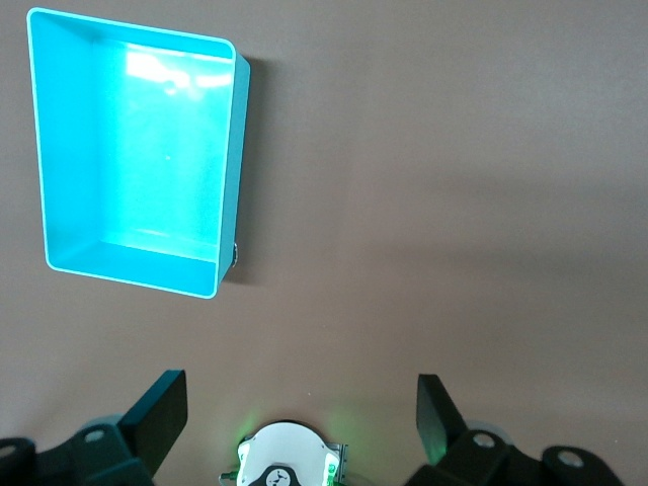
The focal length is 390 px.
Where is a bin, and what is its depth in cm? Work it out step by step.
Location: (227, 151)
Edges: (38, 145), (241, 164)
Size in pixels = sqrt((241 - 38)^2 + (164 - 145)^2) = 204 px
Physical size: about 25.6 cm
Distance from the camera = focal length * physical size / size in pixels = 390 * 25.6 / 204 = 48.9 cm
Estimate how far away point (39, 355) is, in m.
0.71
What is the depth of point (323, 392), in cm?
68.5
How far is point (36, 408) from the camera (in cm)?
74.4
